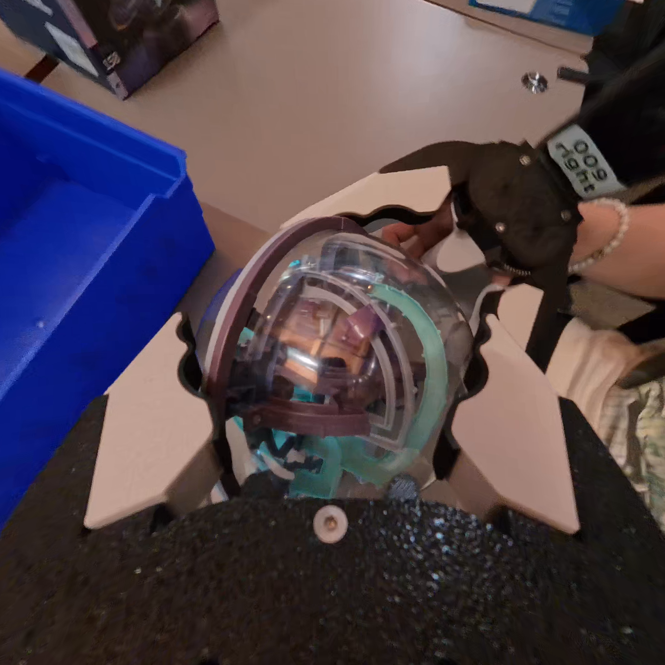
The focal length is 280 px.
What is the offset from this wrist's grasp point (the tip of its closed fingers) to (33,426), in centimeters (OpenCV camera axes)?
(-17.4, 6.9, 1.0)

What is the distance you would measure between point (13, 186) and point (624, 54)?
1225 millimetres

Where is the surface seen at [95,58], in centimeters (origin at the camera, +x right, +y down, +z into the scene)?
(-23.0, -26.6, 27.1)

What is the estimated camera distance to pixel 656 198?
50.9 centimetres

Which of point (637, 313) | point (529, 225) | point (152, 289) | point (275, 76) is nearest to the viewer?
point (529, 225)

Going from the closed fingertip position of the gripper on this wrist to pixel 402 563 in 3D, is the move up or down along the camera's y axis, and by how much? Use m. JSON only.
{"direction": "down", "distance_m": 0.052}

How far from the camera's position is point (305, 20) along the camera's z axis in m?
0.361

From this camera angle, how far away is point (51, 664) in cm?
3.8

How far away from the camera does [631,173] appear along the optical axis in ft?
0.418

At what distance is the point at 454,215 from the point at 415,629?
0.631 feet

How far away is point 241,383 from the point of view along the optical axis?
0.103 m

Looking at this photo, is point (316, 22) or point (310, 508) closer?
point (310, 508)

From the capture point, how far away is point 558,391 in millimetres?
319

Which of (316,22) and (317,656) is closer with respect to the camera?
(317,656)

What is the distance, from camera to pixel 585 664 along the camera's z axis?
0.120ft

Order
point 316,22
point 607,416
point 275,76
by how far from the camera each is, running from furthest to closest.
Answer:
1. point 316,22
2. point 275,76
3. point 607,416

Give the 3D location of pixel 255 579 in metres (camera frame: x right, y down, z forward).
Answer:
(-0.012, 0.038, 0.043)

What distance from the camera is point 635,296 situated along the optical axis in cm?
29.9

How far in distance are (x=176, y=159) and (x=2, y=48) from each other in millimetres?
371

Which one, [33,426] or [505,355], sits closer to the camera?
[505,355]

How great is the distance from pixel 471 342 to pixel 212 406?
11.5 cm

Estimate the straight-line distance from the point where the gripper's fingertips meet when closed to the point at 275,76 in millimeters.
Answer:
350

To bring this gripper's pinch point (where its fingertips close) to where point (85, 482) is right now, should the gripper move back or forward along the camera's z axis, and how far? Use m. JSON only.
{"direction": "back", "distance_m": 0.093}

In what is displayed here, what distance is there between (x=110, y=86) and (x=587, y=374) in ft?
2.012

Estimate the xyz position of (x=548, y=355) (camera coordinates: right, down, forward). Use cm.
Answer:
(26.2, 2.8, 33.9)

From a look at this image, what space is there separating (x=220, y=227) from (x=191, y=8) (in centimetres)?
26.7

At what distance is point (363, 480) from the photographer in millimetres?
115
